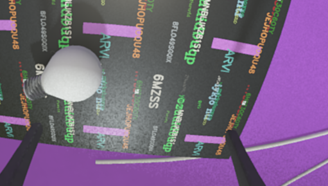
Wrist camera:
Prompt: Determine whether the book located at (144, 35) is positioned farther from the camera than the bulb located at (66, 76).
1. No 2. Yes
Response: 2

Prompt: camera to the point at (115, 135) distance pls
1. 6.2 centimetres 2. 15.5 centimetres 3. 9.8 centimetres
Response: 2

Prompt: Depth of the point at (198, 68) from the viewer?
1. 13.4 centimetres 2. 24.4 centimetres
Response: 1

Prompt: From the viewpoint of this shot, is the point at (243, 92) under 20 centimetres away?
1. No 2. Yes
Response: 2

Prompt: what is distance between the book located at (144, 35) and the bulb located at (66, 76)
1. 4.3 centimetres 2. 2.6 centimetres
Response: 1

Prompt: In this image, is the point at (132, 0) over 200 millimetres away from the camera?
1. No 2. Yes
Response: 1

